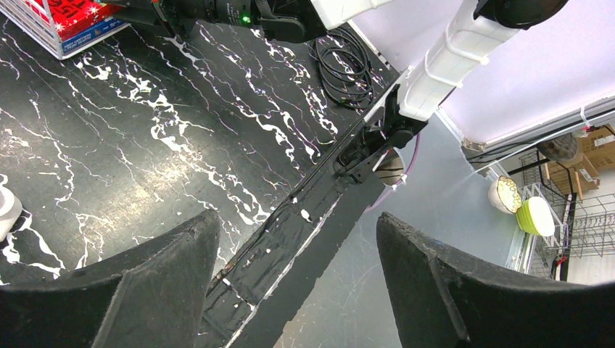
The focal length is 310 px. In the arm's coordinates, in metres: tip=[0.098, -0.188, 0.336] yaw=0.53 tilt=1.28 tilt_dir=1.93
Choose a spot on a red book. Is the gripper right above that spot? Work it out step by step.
Red book: pixel (80, 16)
Spot straight below the gripper: (178, 265)
Error right in the picture ≈ -0.170 m
Error up in the picture ≈ 0.294 m
Picture right, in the arm's axes = (cos(yaw), sin(yaw)) = (cos(0.53), sin(0.53)) = (0.863, 0.506)
Picture up, in the arm's axes = (-sin(yaw), cos(yaw)) = (-0.506, 0.863)
Move = error right × picture right + error up × picture up = -0.170 × (0.863, 0.506) + 0.294 × (-0.506, 0.863) = (-0.295, 0.168) m
Goal = tip + move = (0.098, -0.188) + (-0.295, 0.168) = (-0.197, -0.020) m
Length of the move = √((-0.295)² + 0.168²) = 0.339 m
Lined up (within 0.02 m)? 0.339 ≥ 0.02, so no
